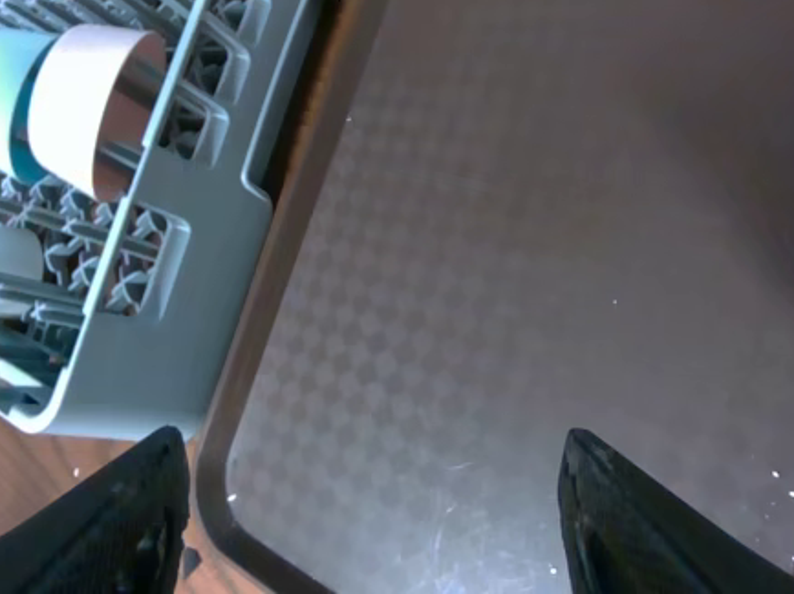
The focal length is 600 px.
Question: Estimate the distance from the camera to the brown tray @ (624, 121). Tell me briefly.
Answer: Estimated at 29 centimetres.

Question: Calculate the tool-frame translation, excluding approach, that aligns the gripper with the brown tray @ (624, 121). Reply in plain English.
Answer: 12 centimetres right and 1 centimetre up to line up with the brown tray @ (624, 121).

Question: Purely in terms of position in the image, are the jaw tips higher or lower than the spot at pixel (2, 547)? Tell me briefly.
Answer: The jaw tips are higher in the image.

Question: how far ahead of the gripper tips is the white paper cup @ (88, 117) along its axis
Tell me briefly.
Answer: Looks like 27 centimetres.

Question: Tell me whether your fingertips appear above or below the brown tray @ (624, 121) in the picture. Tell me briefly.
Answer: The fingertips appear below the brown tray @ (624, 121) in the picture.

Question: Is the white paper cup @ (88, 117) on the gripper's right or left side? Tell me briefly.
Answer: Pretty sure it's left.

